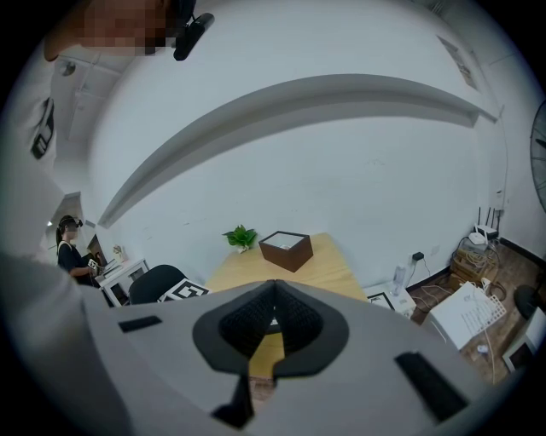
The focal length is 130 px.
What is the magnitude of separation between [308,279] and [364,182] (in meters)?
0.59

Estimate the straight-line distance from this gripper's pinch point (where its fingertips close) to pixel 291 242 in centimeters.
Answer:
41.9

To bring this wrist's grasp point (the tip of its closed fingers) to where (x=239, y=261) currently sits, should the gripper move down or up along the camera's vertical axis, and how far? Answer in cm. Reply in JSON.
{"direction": "down", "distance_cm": 18.3}

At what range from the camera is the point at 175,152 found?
28.00 inches

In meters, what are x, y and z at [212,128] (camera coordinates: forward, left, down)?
(0.625, 0.365, -0.533)

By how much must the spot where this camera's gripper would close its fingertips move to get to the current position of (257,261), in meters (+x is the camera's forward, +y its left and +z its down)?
(0.524, 0.078, 0.163)

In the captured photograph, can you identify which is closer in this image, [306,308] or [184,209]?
[306,308]

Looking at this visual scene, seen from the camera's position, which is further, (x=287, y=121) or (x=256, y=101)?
(x=287, y=121)

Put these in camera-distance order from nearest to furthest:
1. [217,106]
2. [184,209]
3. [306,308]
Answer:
1. [306,308]
2. [217,106]
3. [184,209]

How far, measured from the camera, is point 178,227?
2.869 feet

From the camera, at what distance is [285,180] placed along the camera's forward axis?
67.6 cm

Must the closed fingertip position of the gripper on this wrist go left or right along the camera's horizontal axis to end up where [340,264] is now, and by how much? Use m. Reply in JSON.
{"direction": "right", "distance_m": 0.256}

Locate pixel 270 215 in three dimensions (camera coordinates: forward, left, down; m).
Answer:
(0.737, 0.018, -0.014)

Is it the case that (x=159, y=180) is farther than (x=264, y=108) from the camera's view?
Yes

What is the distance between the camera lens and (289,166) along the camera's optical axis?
65.5cm

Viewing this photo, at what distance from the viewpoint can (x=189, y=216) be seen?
0.83 meters

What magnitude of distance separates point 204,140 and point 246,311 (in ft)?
3.02

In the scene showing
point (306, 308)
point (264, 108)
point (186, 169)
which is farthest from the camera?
point (186, 169)

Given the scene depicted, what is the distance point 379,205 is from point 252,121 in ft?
2.85

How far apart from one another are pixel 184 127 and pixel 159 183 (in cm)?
56.0

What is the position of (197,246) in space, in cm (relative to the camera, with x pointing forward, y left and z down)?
(88.3, 58.0, 21.4)

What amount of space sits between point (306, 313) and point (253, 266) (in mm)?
561

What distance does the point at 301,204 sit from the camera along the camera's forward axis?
694 mm

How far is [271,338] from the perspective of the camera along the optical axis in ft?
0.82

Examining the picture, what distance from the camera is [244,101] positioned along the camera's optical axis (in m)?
0.49

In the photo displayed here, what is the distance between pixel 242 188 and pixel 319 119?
57.4cm

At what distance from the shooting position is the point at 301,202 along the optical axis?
691mm
